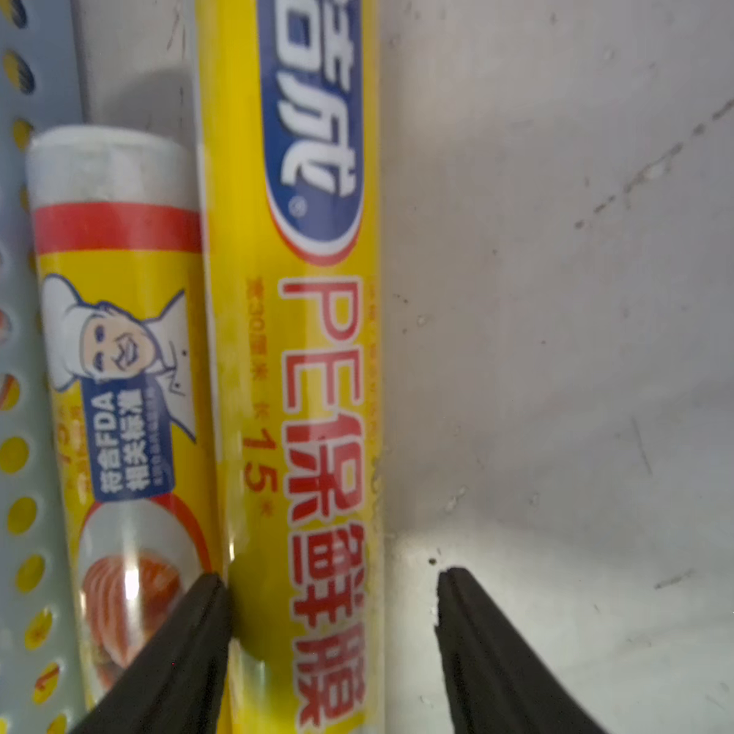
How far the fingers are from the outer yellow roll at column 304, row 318? (Unit: millimeters) Roughly is fine.
Answer:
61mm
